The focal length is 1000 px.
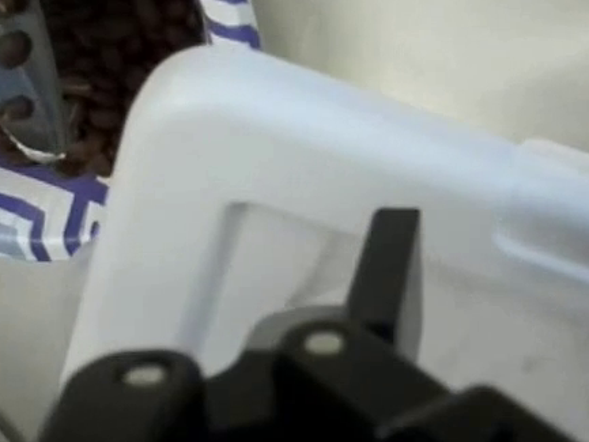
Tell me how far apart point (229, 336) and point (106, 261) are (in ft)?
0.094

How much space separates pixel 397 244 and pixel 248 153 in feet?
0.164

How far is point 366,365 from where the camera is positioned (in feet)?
0.375

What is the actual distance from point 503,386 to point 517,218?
0.156 feet

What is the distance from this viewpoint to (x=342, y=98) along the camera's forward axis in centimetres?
18.3

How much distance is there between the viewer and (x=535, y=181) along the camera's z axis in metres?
0.177

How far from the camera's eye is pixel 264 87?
0.182 metres

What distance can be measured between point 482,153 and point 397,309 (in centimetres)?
5.9

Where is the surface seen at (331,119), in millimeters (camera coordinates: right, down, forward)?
(7, -18, 180)

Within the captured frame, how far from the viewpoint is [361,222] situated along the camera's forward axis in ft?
0.617

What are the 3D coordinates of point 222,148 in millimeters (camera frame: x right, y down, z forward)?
(-12, -13, 186)

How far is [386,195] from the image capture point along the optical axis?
0.600 ft

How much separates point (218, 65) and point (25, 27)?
0.362ft

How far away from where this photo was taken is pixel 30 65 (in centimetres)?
28.1

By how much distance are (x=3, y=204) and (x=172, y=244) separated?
14.8cm

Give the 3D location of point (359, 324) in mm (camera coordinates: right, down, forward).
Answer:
(8, 13, 126)

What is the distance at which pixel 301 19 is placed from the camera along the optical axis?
1.007 ft

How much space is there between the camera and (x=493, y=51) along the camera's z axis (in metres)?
0.298
